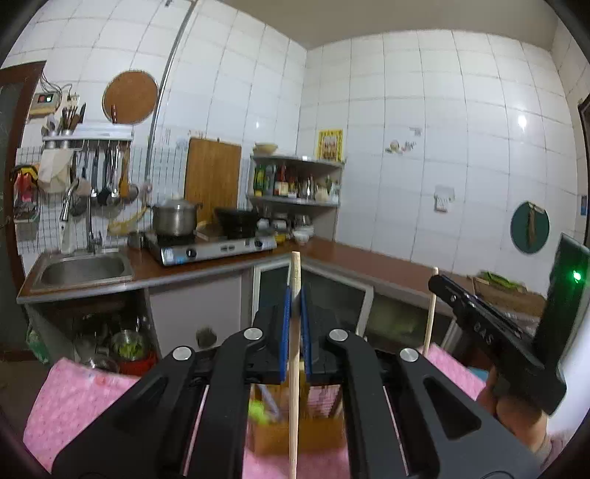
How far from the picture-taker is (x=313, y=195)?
1.744m

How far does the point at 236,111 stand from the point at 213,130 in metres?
0.257

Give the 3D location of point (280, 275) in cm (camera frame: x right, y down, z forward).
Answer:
(-8.6, 25.3, 140.1)

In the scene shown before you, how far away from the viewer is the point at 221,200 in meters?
1.586

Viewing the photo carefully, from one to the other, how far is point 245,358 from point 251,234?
4.365 ft

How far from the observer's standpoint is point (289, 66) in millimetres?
1782

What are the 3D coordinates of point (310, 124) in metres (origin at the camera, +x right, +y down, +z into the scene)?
(0.150, -1.039, 1.972)

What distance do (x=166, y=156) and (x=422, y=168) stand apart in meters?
1.722

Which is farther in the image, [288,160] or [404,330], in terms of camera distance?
[288,160]

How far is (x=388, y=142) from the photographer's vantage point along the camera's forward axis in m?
1.529

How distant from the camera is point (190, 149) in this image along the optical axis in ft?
4.318

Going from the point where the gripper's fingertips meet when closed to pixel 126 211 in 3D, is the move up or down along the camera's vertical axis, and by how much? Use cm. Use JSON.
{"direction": "up", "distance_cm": 17.3}

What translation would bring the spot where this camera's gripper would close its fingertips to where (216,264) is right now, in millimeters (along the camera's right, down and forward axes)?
(-379, 106, 922)

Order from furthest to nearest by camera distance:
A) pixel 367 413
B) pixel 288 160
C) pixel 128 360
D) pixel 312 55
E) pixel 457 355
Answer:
1. pixel 312 55
2. pixel 288 160
3. pixel 457 355
4. pixel 128 360
5. pixel 367 413

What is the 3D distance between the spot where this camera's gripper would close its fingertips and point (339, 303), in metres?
1.224

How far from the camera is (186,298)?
985mm

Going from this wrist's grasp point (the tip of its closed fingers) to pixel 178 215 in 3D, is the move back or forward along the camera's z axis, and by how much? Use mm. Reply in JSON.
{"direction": "forward", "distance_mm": 871}

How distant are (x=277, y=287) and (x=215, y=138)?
43.86 inches

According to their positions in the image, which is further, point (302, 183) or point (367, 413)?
point (302, 183)

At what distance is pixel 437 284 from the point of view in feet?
0.608

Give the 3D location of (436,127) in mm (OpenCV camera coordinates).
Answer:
(1014, -766, 1264)

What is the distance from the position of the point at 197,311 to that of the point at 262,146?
1.263m

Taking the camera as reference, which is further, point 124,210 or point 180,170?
point 180,170

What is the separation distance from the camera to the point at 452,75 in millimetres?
1076

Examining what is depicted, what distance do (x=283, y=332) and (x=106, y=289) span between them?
35.33 inches

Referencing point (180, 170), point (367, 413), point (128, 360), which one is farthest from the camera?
point (180, 170)

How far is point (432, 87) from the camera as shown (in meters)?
1.209
